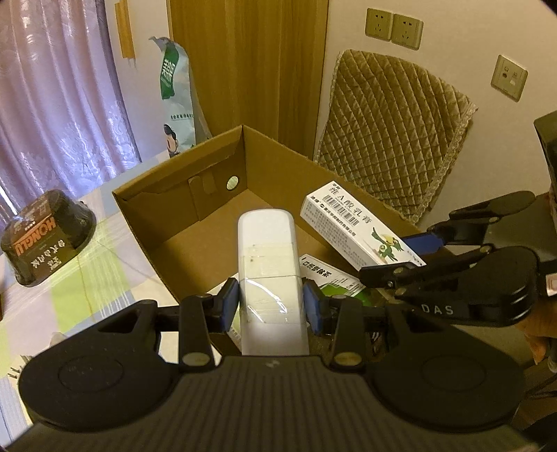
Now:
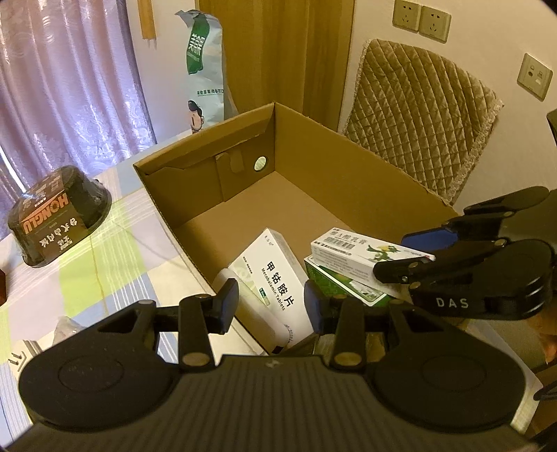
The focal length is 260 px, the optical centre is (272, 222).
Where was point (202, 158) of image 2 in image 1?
[175, 182]
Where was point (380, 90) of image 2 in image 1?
[354, 100]
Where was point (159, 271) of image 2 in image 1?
[142, 288]
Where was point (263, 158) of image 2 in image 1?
[235, 178]
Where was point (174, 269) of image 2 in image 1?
[155, 286]
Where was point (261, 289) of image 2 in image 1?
hidden
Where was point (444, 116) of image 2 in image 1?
[417, 123]
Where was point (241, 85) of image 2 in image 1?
[217, 104]
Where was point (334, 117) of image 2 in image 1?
[311, 127]
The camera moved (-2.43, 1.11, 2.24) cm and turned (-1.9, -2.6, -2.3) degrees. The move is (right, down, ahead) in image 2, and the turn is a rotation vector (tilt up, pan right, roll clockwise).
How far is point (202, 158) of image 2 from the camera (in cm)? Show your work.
In image 1: (175, 182)
Lens distortion: too large to triangulate
Depth ≈ 31.0 cm
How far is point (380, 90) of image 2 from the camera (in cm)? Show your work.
In image 1: (354, 100)
Lens distortion: too large to triangulate
Depth ≈ 61.9 cm
